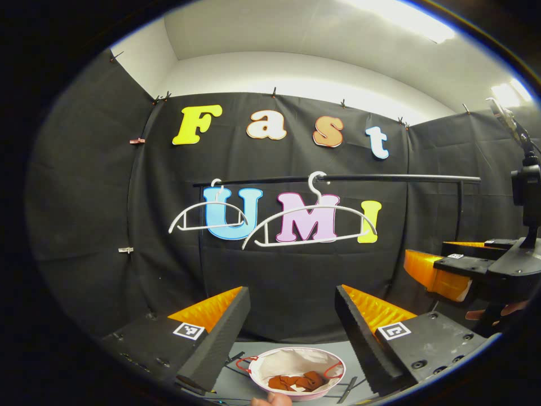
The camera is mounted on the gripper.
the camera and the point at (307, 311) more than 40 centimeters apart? yes
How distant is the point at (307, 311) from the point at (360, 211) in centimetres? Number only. 76.4
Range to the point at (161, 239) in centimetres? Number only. 92.4
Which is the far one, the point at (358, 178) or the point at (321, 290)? point at (321, 290)
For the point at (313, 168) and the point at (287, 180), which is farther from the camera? point at (313, 168)
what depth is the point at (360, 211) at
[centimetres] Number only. 96.9
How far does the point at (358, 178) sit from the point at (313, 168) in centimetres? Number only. 65.2
